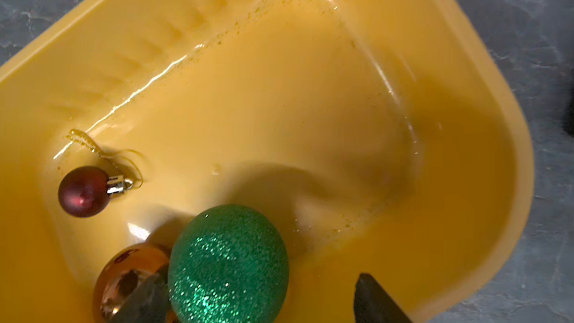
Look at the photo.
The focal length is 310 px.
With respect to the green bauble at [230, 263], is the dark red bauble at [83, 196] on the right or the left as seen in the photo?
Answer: left
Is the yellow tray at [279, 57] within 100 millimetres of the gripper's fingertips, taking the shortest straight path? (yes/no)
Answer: no
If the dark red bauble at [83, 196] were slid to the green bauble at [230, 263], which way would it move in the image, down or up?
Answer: down
